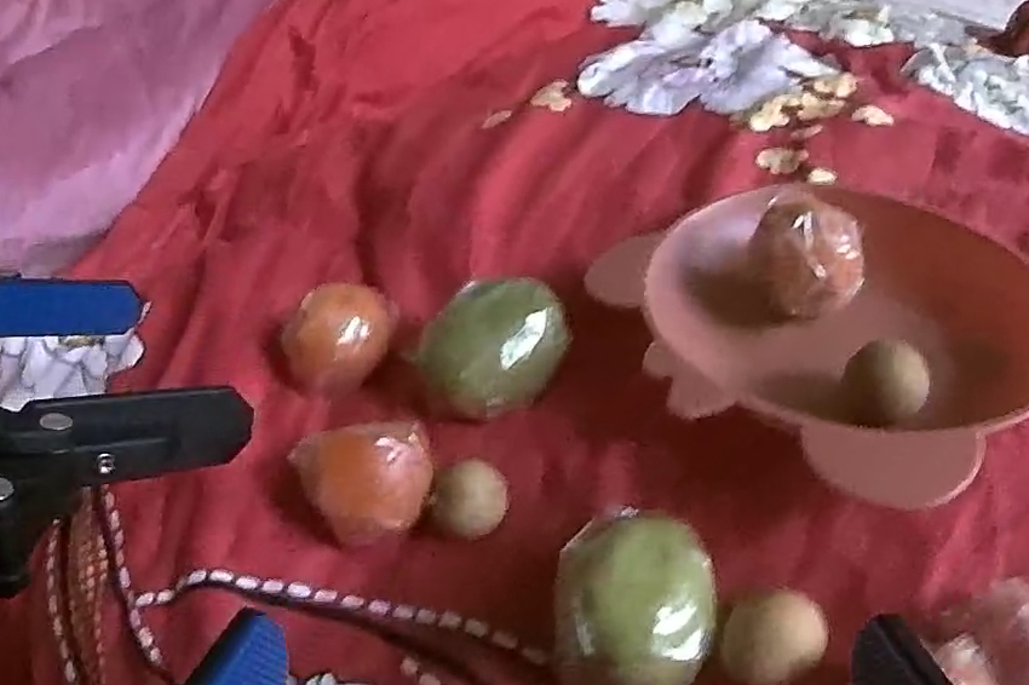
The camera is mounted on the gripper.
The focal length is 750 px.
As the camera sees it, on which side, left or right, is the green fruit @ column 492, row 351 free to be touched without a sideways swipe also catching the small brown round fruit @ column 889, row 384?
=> left
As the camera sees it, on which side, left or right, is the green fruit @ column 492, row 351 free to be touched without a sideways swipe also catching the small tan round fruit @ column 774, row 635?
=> left
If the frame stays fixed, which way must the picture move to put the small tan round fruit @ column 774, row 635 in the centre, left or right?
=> left
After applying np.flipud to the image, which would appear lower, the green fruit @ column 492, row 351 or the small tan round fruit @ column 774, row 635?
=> the green fruit
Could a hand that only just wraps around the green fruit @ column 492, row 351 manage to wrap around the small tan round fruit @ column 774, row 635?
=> yes
